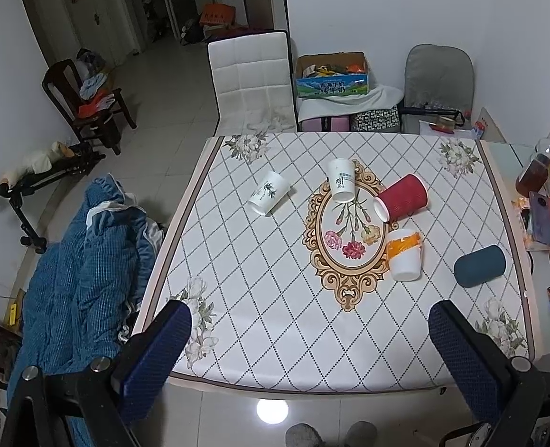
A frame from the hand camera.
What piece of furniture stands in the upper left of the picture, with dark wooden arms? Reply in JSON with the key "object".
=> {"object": "chair"}
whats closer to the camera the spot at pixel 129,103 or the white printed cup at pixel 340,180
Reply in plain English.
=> Of the white printed cup at pixel 340,180 and the spot at pixel 129,103, the one nearer the lens is the white printed cup at pixel 340,180.
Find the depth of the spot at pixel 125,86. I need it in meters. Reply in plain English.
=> The spot at pixel 125,86 lies at roughly 3.11 meters from the camera.
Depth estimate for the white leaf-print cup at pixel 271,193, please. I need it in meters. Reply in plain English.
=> From where the picture was taken, the white leaf-print cup at pixel 271,193 is about 0.65 meters away.
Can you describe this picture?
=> Seen from above, a table with a floral quilted-pattern cover holds several cups, some lying on their sides, with chairs around it and dark gripper jaws at the bottom of the view.
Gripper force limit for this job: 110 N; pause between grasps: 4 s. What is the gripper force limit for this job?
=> The gripper force limit is 110 N.
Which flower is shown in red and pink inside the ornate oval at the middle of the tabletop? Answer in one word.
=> Rose
